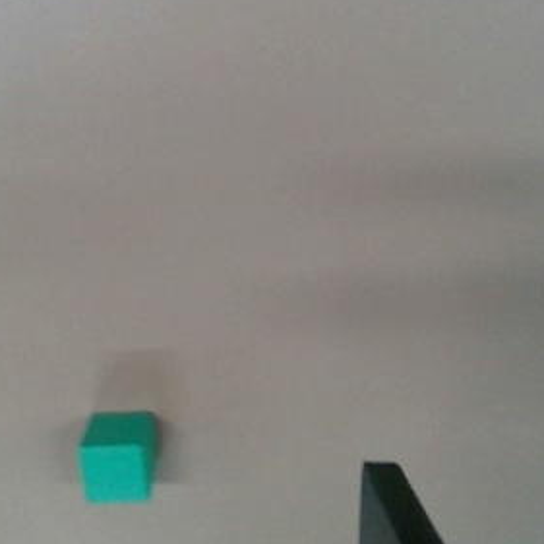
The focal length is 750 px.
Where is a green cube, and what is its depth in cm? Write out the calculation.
Position in the image: (119, 452)
Endpoints: (119, 413), (119, 502)
Apparent size = 502 - 413 = 89 px
Real size ≈ 6.6 cm
Depth = focal length · real size / apparent size = 750 · 6.6 / 89 = 55.6 cm
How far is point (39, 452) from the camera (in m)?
0.611
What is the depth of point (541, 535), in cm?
60.1
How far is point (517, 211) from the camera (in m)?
0.533
